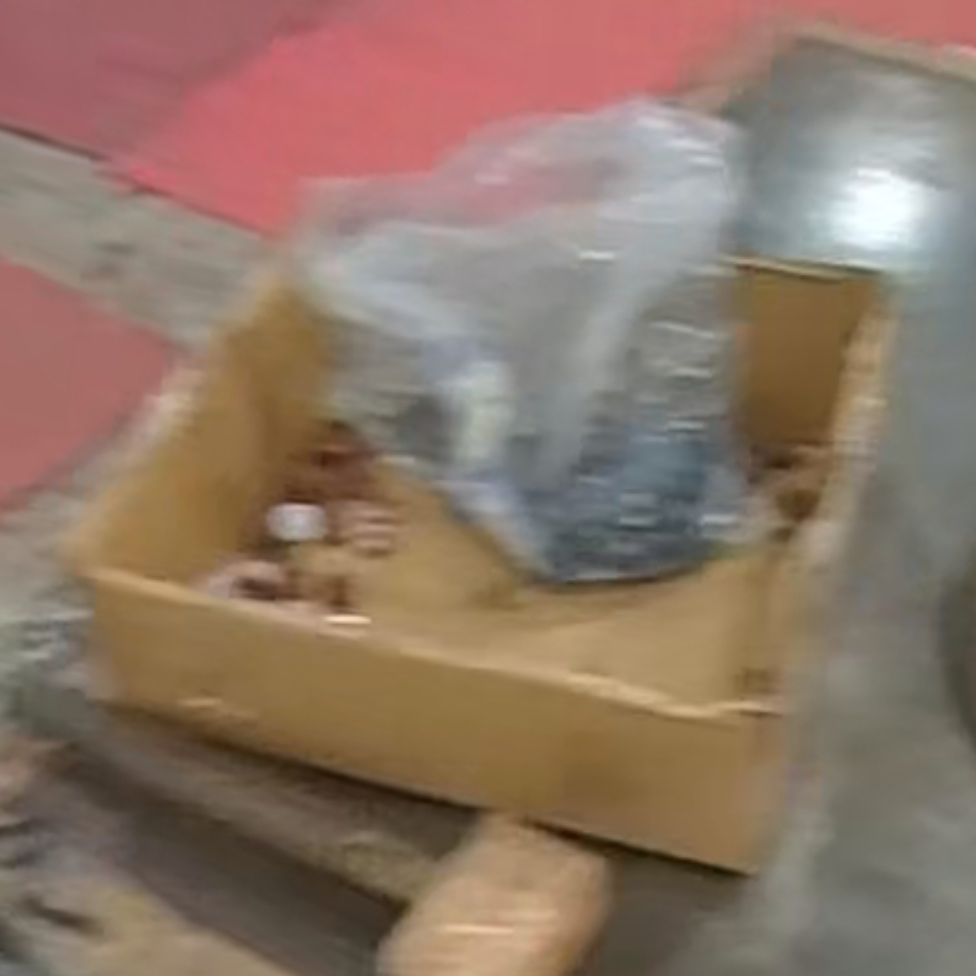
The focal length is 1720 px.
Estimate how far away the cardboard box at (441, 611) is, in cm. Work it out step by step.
Edge pixels: (68, 555), (840, 555)
Physical size ~ 36.7 cm
Size in the image = 840 - 68 = 772 px
Distance = focal length * physical size / size in the image = 1720 * 36.7 / 772 = 81.8 cm
